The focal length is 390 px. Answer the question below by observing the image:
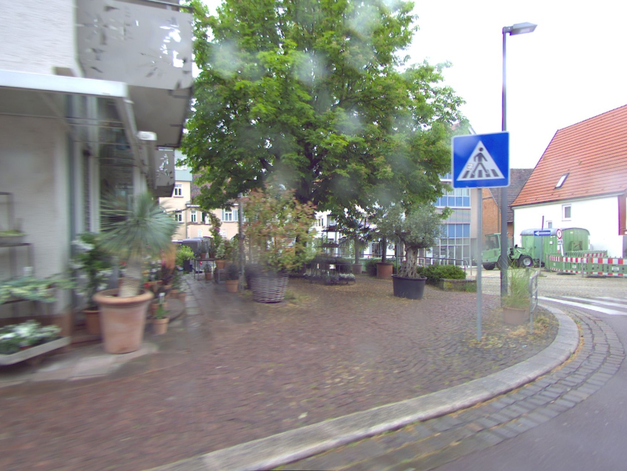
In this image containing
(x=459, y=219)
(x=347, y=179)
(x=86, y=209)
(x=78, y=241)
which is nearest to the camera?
(x=78, y=241)

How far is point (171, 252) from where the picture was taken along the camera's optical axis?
15.3 feet

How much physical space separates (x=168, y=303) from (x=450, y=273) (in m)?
10.4

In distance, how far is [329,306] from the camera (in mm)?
7585

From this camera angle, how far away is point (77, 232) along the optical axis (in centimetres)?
525

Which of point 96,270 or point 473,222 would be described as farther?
point 473,222

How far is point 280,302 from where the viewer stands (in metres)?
7.65

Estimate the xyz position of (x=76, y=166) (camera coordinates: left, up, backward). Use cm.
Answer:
(338, 95, -533)

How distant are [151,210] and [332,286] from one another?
741 cm

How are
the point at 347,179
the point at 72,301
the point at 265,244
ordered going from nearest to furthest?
1. the point at 72,301
2. the point at 265,244
3. the point at 347,179

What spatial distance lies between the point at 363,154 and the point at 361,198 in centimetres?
136

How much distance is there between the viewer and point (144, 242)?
447 centimetres

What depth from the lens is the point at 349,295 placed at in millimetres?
9266

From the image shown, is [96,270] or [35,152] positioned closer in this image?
[35,152]

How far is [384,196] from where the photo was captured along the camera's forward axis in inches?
543

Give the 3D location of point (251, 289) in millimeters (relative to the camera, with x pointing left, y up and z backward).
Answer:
(1248, -1040, -7683)

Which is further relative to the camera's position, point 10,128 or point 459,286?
point 459,286

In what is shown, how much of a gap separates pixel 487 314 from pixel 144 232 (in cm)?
633

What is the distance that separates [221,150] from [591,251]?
2325 centimetres

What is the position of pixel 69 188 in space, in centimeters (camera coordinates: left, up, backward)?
(347, 63, -531)

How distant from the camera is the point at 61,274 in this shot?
4.59m

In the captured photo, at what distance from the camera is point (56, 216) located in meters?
4.43

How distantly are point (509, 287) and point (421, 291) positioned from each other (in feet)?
10.8
